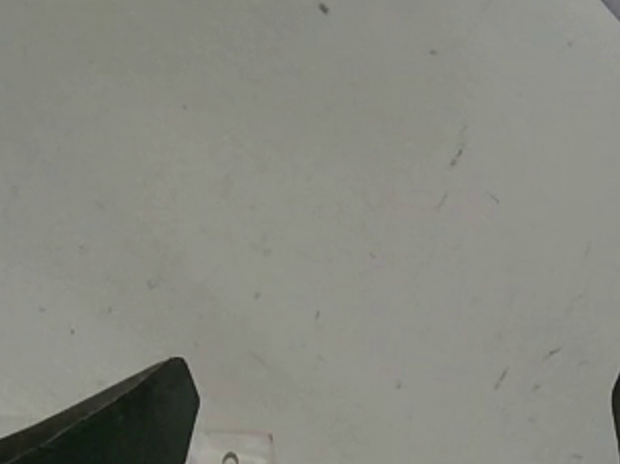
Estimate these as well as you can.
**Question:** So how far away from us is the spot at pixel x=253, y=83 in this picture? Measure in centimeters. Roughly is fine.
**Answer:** 42

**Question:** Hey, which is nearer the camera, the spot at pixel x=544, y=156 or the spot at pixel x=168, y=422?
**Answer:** spot at pixel x=168, y=422

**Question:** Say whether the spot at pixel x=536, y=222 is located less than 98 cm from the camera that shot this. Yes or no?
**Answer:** yes

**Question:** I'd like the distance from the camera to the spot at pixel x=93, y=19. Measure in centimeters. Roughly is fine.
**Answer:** 39

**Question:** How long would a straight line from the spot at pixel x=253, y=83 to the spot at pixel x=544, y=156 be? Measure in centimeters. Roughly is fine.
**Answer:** 19

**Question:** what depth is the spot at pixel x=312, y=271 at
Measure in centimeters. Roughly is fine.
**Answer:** 39

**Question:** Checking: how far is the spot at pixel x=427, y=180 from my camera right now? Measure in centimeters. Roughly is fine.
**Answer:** 44

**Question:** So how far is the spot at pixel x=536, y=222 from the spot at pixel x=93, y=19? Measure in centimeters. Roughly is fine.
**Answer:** 26

